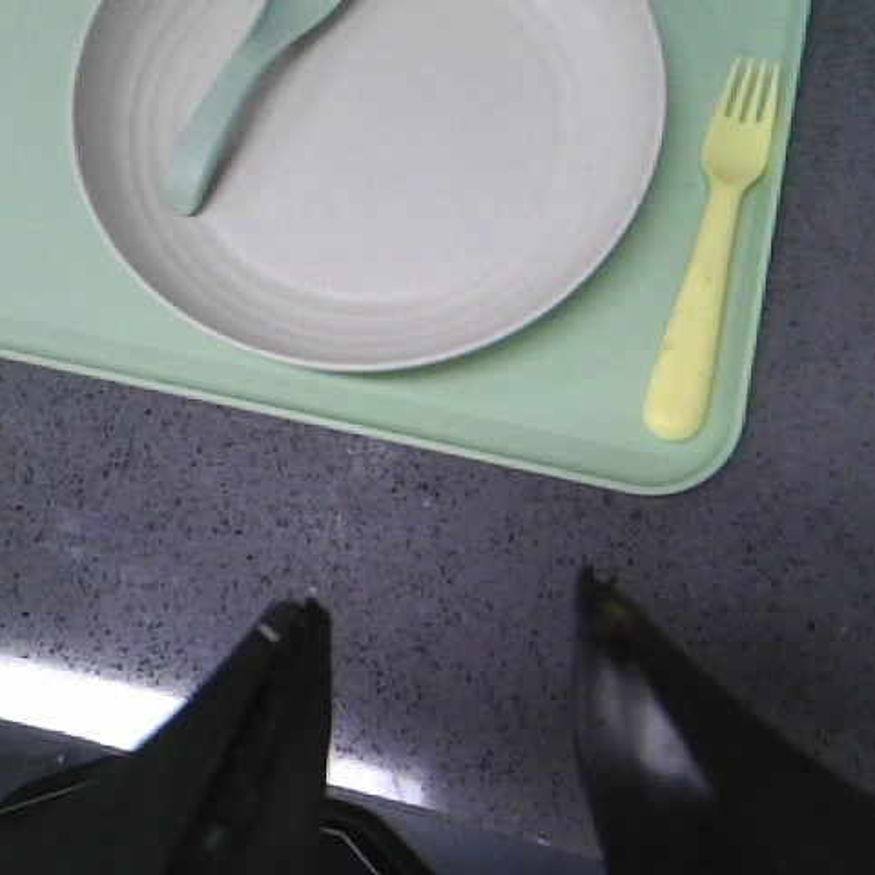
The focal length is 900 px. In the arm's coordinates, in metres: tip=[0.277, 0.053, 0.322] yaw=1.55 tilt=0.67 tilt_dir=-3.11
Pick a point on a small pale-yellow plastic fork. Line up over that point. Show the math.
Small pale-yellow plastic fork: at (737, 144)
Going straight down, the gripper lands at: (477, 686)
Offset right in the image: about 0.111 m
Offset up in the image: about 0.204 m
Image right, in the arm's axes = (cos(yaw), sin(yaw)) = (cos(1.55), sin(1.55)) = (0.021, 1.000)
Image up, in the arm's axes = (-sin(yaw), cos(yaw)) = (-1.000, 0.021)
Move = offset right * image right + offset up * image up = 0.111 * (0.021, 1.000) + 0.204 * (-1.000, 0.021) = (-0.202, 0.115) m
New position = tip + move = (0.277, 0.053) + (-0.202, 0.115) = (0.075, 0.168) m
Length of the move = sqrt((-0.202)^2 + 0.115^2) = 0.232 m
Lined up before moving (within 0.02 m)? 0.232 >= 0.02, so no
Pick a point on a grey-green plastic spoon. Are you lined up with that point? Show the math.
Grey-green plastic spoon: at (214, 135)
Going straight down, the gripper lands at: (477, 686)
Offset right in the image: about -0.095 m
Offset up in the image: about 0.210 m
Image right, in the arm's axes = (cos(yaw), sin(yaw)) = (cos(1.55), sin(1.55)) = (0.021, 1.000)
Image up, in the arm's axes = (-sin(yaw), cos(yaw)) = (-1.000, 0.021)
Move = offset right * image right + offset up * image up = -0.095 * (0.021, 1.000) + 0.210 * (-1.000, 0.021) = (-0.212, -0.091) m
New position = tip + move = (0.277, 0.053) + (-0.212, -0.091) = (0.065, -0.038) m
Length of the move = sqrt((-0.212)^2 + (-0.091)^2) = 0.231 m
Lined up (within 0.02 m)? 0.231 >= 0.02, so no
